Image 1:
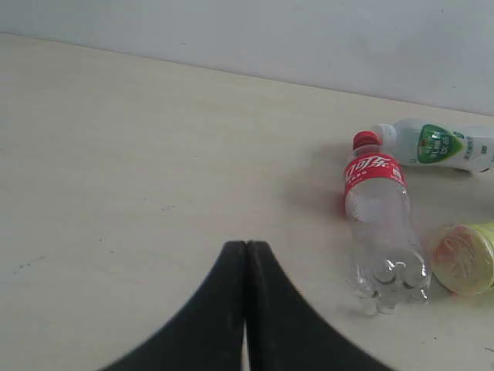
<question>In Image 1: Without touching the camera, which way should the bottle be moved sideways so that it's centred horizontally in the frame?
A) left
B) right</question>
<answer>A</answer>
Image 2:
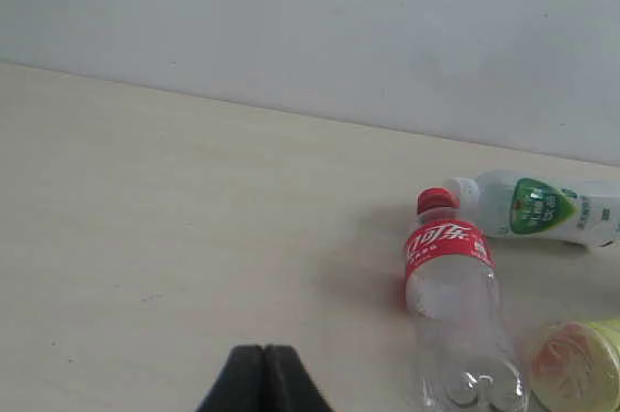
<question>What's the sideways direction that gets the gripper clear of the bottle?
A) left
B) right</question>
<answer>A</answer>
